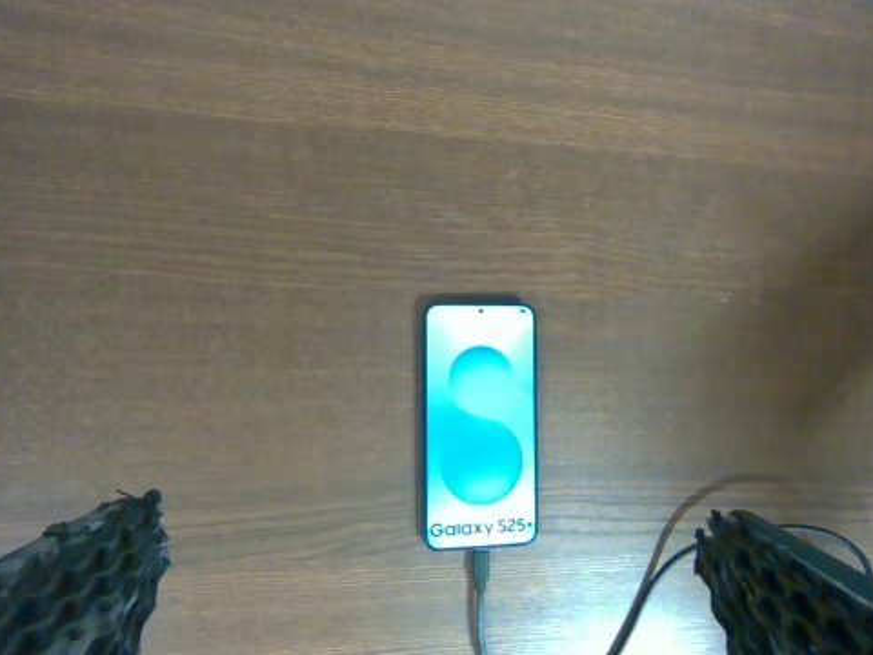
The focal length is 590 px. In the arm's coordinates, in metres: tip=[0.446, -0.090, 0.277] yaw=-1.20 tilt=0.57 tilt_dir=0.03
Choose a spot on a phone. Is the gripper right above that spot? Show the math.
Phone: at (477, 333)
Where the gripper would land: (348, 416)
Gap right in the picture ≈ 0.082 m
Gap up in the picture ≈ 0.054 m
Picture right, in the arm's axes = (cos(yaw), sin(yaw)) = (cos(-1.20), sin(-1.20)) = (0.362, -0.932)
Picture up, in the arm's axes = (-sin(yaw), cos(yaw)) = (0.932, 0.362)
Move = gap right × picture right + gap up × picture up = 0.082 × (0.362, -0.932) + 0.054 × (0.932, 0.362) = (0.080, -0.057) m
New position = tip + move = (0.446, -0.090) + (0.080, -0.057) = (0.526, -0.147) m
Distance to move = √(0.080² + (-0.057)²) = 0.098 m
Lined up (within 0.02 m)? 0.098 ≥ 0.02, so no
